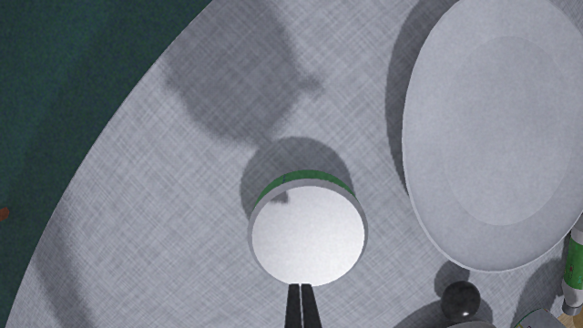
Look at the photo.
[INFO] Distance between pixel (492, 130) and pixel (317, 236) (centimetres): 17
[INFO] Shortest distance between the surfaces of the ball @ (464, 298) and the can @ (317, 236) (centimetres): 10
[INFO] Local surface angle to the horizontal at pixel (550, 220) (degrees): 23
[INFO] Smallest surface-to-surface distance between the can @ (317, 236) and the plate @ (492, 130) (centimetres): 4
